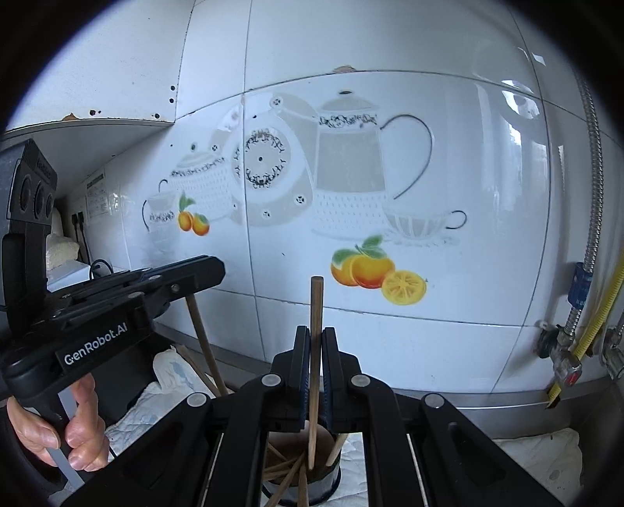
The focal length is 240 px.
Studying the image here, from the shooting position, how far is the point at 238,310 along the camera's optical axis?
1.042ft

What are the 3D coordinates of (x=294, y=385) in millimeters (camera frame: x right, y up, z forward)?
(-7, -41, 79)

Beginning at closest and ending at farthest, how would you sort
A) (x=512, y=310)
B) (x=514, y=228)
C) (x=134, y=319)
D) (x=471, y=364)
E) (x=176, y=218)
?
1. (x=134, y=319)
2. (x=514, y=228)
3. (x=512, y=310)
4. (x=471, y=364)
5. (x=176, y=218)

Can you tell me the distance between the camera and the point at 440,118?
0.535 feet

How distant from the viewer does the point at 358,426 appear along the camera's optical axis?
6.6 cm

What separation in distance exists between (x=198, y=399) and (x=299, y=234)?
0.664ft

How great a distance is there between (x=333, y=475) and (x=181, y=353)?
0.326m

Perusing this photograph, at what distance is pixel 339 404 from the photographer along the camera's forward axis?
0.071m

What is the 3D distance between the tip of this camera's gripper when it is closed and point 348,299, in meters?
0.131

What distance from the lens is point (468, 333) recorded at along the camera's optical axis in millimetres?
219

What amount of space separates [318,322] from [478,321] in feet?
0.663

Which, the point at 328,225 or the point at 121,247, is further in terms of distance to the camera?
the point at 121,247

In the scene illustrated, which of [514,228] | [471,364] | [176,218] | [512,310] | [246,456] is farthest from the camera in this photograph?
[176,218]

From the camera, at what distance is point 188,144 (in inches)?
10.15

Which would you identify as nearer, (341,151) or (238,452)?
(238,452)

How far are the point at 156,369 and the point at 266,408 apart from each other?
41.5 centimetres

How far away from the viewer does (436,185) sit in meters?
0.187

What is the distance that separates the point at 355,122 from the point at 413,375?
0.954ft

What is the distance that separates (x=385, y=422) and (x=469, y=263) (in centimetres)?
19.9

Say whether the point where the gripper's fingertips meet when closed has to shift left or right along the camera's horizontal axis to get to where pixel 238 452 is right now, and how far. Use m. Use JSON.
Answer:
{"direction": "left", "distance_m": 0.020}

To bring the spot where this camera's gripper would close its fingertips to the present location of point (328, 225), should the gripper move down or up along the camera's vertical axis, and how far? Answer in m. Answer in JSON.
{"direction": "up", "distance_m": 0.081}

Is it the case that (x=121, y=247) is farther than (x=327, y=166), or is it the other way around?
(x=121, y=247)

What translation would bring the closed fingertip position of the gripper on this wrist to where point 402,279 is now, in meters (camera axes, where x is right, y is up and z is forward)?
(0.088, 0.027, 0.098)

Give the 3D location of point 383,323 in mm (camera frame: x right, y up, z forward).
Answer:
(78, -60, 250)

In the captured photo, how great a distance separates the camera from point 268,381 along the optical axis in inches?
3.05

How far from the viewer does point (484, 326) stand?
0.209 m

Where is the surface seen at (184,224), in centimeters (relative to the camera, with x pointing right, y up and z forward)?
(-18.4, 6.4, 30.3)
